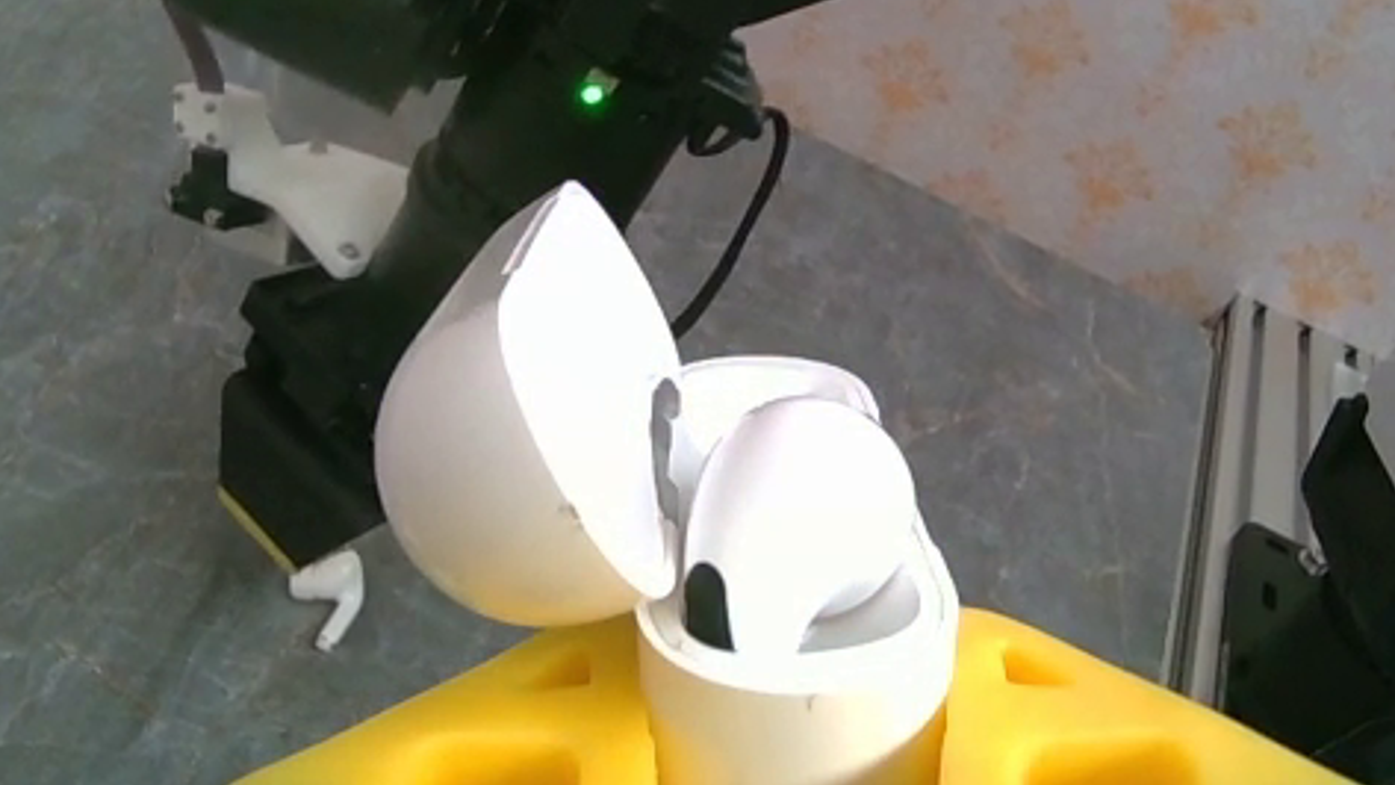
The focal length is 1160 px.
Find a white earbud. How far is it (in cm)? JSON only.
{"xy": [803, 514], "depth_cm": 7.3}
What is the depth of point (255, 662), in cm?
35.5
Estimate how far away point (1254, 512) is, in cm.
55.5
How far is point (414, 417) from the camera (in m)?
0.07
